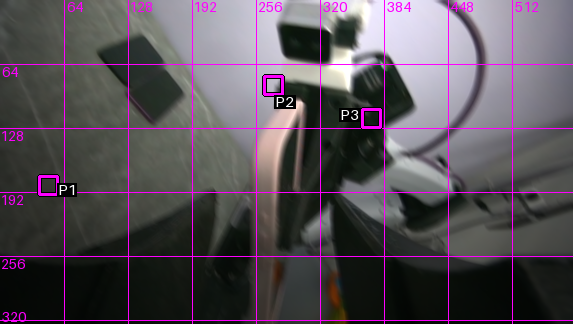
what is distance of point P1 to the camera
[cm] ~33.4 centimetres
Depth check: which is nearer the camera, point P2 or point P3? Point P3
